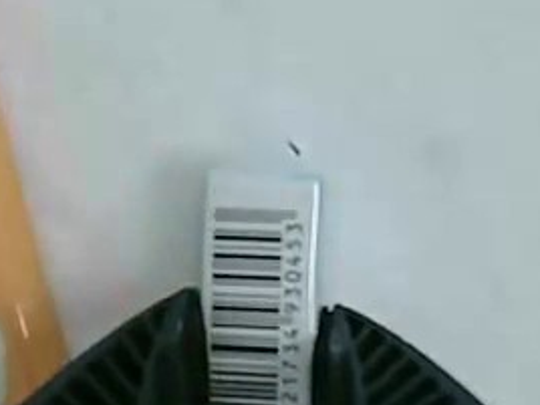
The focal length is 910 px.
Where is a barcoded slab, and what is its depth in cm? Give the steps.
Location: (254, 264)
Edges: (209, 397), (308, 400)
Span in pixels = √((308 - 209)² + (400 - 397)²) = 99 px
Real span ≈ 1.5 cm
Distance from the camera = focal length × real span / span in pixels = 910 × 1.5 / 99 = 13.8 cm
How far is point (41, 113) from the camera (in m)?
0.15
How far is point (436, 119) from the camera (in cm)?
14.1
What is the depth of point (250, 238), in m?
0.14
